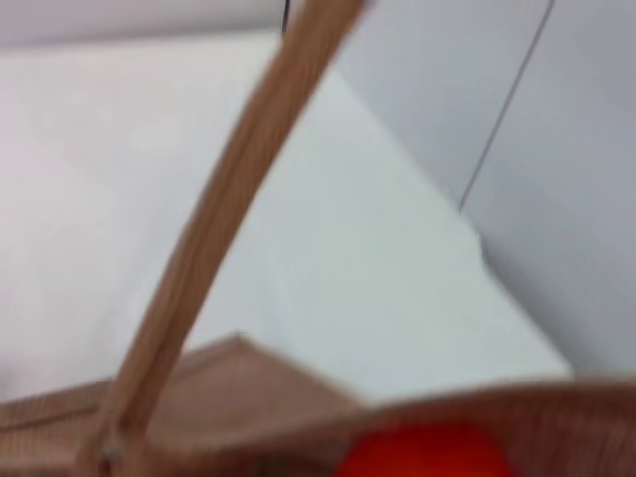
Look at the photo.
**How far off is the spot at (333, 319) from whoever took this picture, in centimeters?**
45.2

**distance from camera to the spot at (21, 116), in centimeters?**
55.8

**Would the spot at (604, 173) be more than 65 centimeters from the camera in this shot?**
no

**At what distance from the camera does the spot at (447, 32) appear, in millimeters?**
557

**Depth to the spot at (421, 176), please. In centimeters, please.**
60.2

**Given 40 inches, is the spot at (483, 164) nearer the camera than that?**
yes

